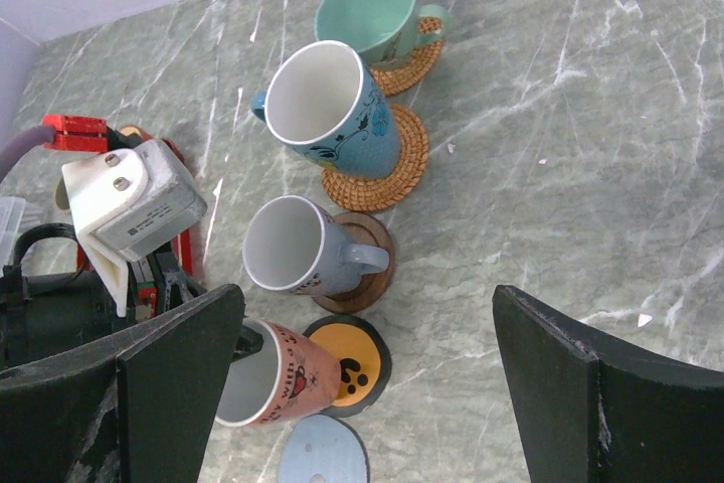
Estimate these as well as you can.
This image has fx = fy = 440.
Q: the teal cup near [371, 24] less than 0.14 meters from the end effector fingertips
Answer yes or no.
A: no
Q: If I wanted my jaws lined up with the orange-brown cup near [283, 382], how far would I slide sideways (m)?
A: 0.057 meters left
Q: Relative to my fingertips, how far to the side is the dark brown coaster near [362, 225] (m)?
A: 0.014 meters left
Q: How far off is the orange-brown cup near [283, 382] from whoever took this picture (m)?
A: 0.268 meters
